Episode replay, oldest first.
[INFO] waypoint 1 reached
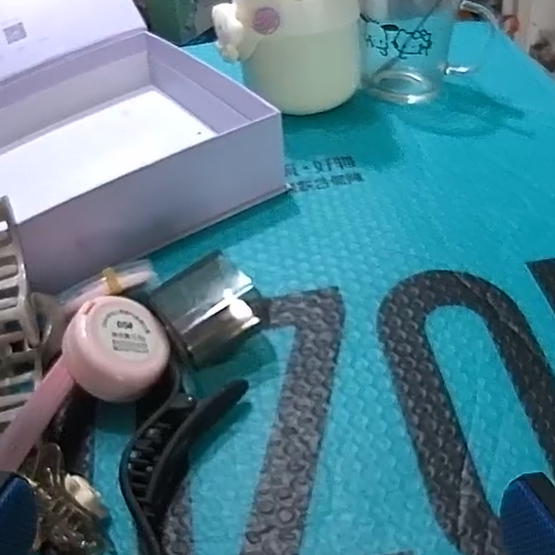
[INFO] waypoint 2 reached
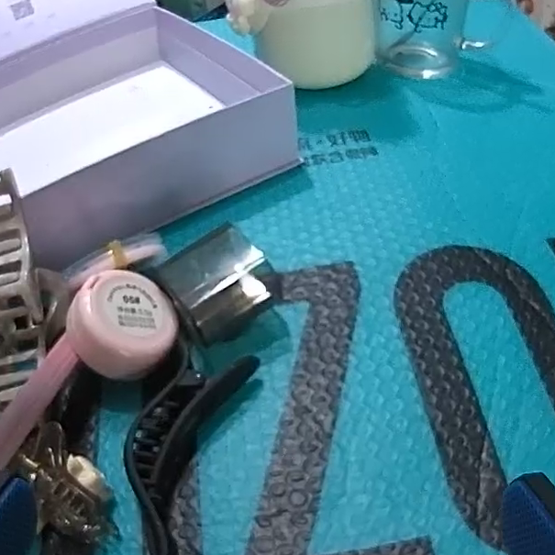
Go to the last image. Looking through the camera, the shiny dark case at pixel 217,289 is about 24.6 cm away.
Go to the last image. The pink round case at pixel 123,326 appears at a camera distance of 23.6 cm.
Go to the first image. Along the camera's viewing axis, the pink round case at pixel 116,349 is 24.5 cm out.
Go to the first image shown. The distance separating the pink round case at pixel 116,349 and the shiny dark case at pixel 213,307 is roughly 4.8 cm.
